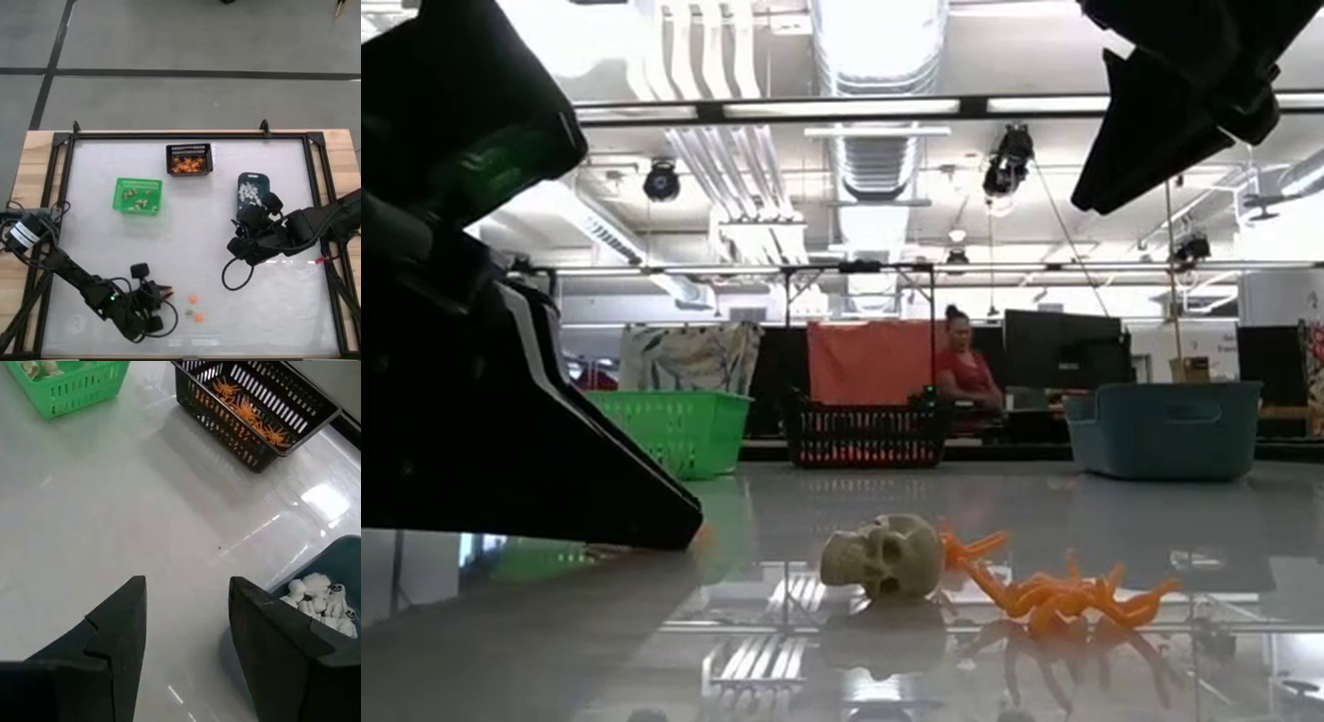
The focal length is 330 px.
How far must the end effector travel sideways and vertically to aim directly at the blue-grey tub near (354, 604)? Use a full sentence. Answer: To face the blue-grey tub near (354, 604) head-on, the hand should translate 15.5 centimeters right and 9.5 centimeters down.
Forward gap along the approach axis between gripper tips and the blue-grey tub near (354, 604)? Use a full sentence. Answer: The gripper's remaining advance to be level with the blue-grey tub near (354, 604) is 15.0 centimeters.
